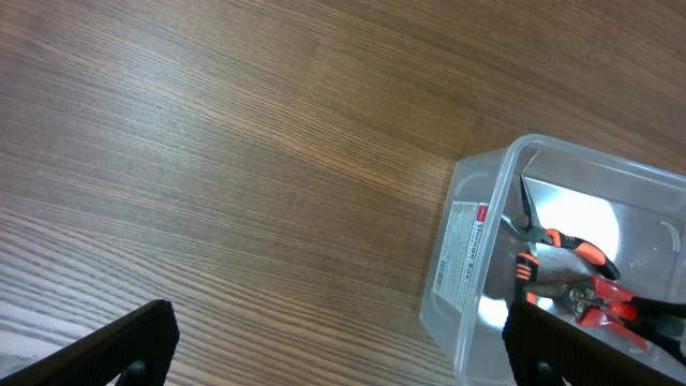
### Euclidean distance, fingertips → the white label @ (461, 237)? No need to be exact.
20 centimetres.

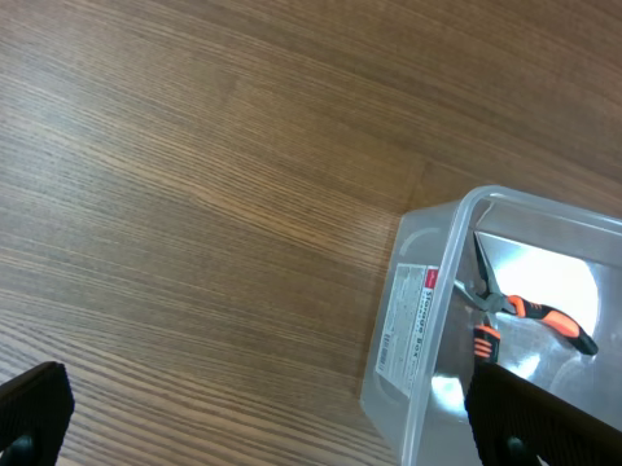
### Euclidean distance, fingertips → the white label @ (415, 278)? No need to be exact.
20 centimetres.

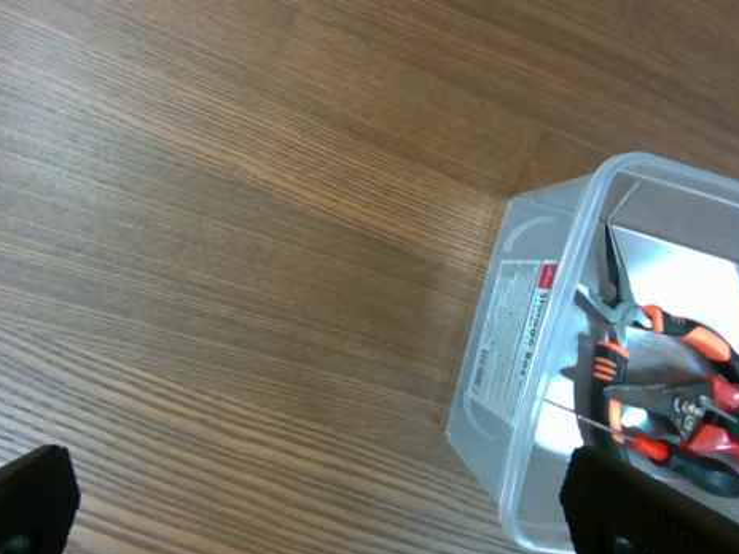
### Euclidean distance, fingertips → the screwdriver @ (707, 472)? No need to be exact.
36 centimetres.

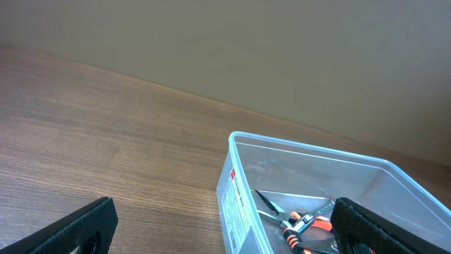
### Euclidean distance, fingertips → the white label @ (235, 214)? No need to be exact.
16 centimetres.

